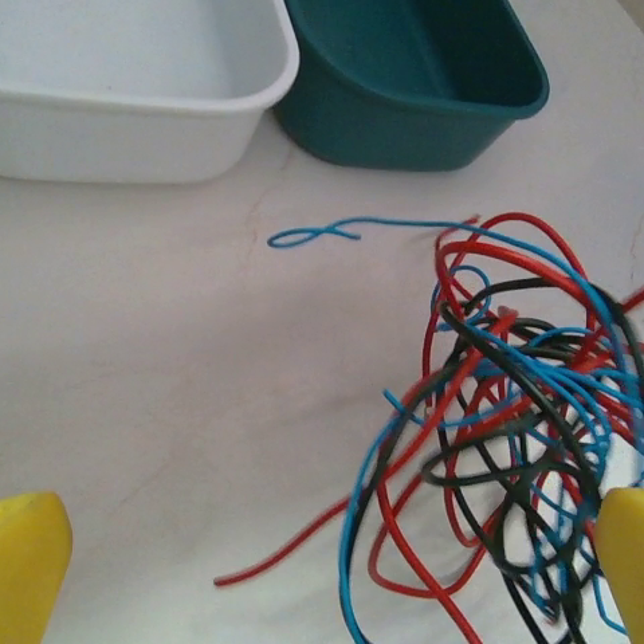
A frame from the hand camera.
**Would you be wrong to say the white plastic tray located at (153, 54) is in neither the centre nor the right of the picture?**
No.

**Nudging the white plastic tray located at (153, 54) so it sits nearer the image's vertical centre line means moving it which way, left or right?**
Right.

